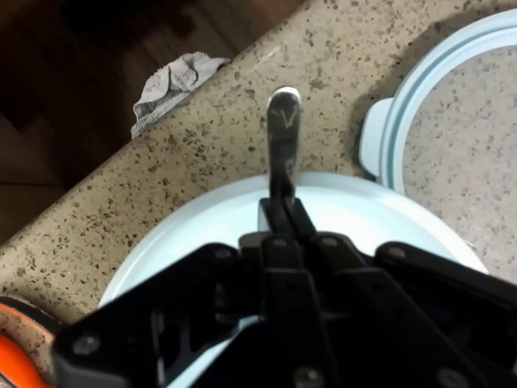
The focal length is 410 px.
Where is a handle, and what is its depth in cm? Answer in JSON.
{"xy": [377, 114], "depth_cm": 23.9}
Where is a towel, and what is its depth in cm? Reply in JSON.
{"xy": [177, 79], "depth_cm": 33.6}
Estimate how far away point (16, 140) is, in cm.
95.4
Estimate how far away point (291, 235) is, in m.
0.140
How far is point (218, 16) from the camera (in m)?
1.123
